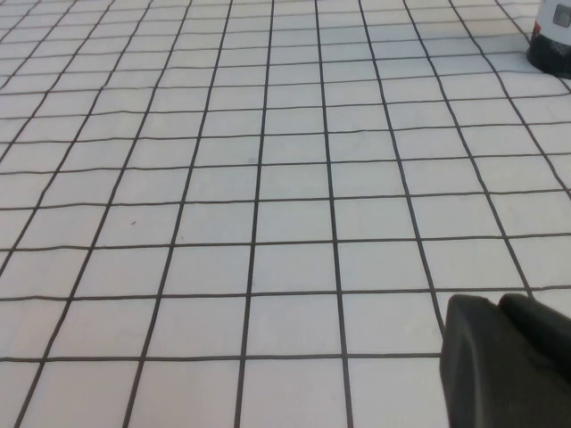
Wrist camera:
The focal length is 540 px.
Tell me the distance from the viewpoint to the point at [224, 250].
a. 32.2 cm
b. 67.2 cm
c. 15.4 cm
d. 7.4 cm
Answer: a
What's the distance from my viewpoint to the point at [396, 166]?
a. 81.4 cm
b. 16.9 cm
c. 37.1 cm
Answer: c
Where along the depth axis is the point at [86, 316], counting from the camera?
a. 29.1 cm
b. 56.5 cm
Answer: a
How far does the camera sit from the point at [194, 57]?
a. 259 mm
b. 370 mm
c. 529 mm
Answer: c
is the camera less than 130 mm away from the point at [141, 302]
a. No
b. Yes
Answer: a
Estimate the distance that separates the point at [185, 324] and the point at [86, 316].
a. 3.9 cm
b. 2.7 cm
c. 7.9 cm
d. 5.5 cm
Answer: d
